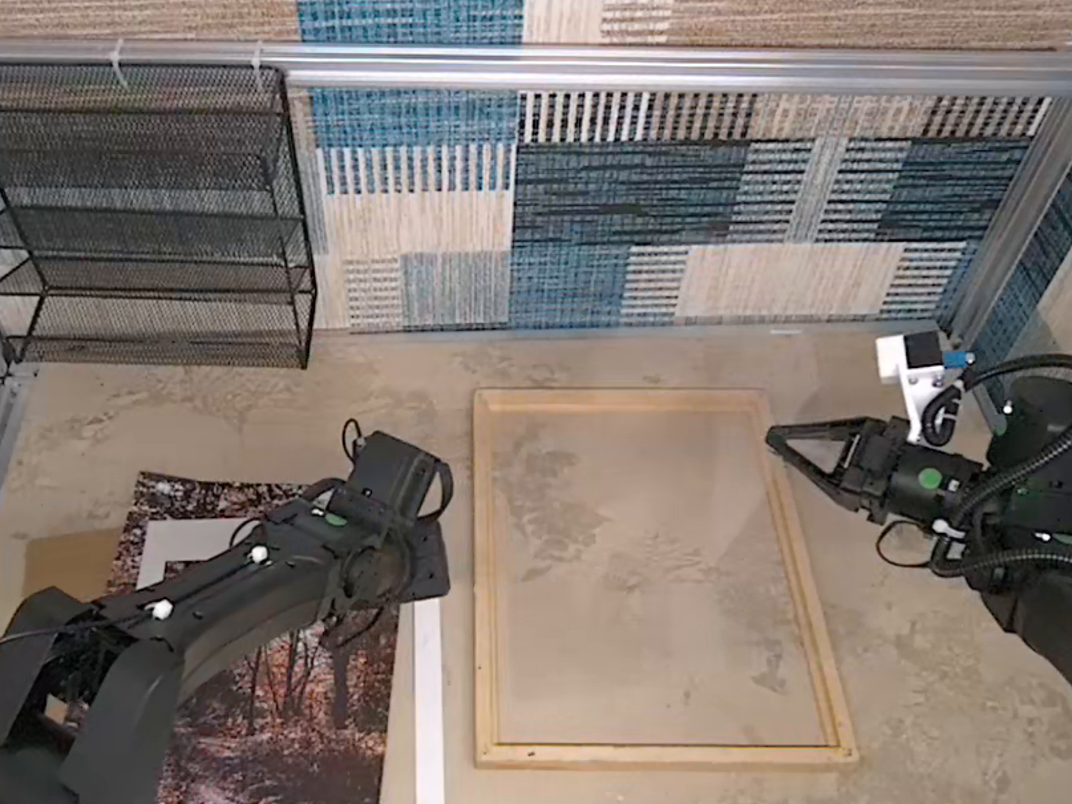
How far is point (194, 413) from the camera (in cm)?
116.4
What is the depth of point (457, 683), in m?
0.956
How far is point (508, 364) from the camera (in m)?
1.211
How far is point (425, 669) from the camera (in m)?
0.959
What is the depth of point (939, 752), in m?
0.905
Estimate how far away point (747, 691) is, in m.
0.945
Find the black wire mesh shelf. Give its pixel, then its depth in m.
(110, 214), 1.127 m
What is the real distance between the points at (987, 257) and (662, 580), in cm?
56.6
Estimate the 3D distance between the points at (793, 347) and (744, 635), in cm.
42.1
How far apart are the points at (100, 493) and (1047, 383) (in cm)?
88.9
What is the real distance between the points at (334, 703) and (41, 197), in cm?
64.5
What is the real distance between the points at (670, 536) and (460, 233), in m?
0.420
